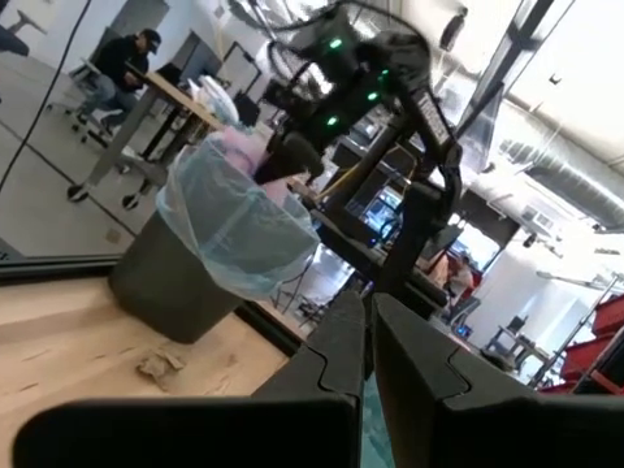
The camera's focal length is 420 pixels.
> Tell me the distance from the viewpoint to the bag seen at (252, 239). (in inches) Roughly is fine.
20 in
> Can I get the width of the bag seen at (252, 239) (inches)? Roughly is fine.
4 in
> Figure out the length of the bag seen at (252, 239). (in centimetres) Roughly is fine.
20 cm
